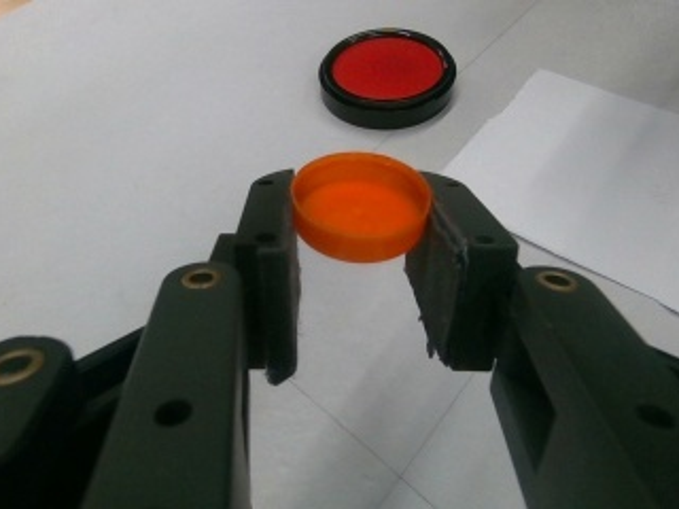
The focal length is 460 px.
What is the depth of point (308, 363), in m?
0.157
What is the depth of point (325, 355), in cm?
15.8
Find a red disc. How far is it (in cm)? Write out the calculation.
Position in the image: (389, 68)
Opposite edges: (334, 67), (442, 67)
Span in pixels = 442 - 334 = 108 px
True span ≈ 5.4 cm
Depth = focal length × true span / span in pixels = 460 × 5.4 / 108 = 23.0 cm
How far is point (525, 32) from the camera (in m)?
0.260
